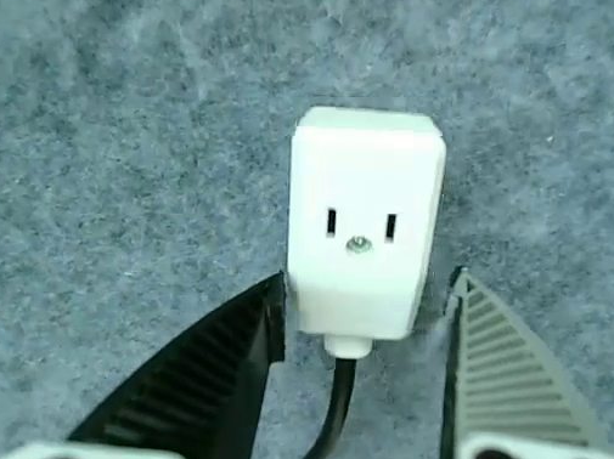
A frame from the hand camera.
Query: Find the distance between the spot at pixel (196, 404) and the camera. (Unit: mm) Leave out the unit.
Result: 92
Query: Does the spot at pixel (134, 156) fall at a range of less than 190 mm from the camera?
Result: Yes.
Query: The white outlet socket located at (365, 202) is less than 170 mm from camera, true?
Result: Yes.
Query: Determine whether the spot at pixel (259, 214) is positioned at a distance of less than 230 mm from the camera.
Result: Yes.
Query: I want to know how far the spot at pixel (523, 75) is from the camera. (Unit: mm) Leave out the unit.
Result: 114
Query: Tell me the distance from the camera to the spot at pixel (305, 407). (Unit: mm) Leave out the unit.
Result: 162
Query: What's the range from the camera to the spot at pixel (303, 80), in mm? Leave out the unit.
Result: 117
Query: Could you estimate how far the spot at pixel (431, 443) is from the camera, in mm? Leave out the unit.
Result: 167
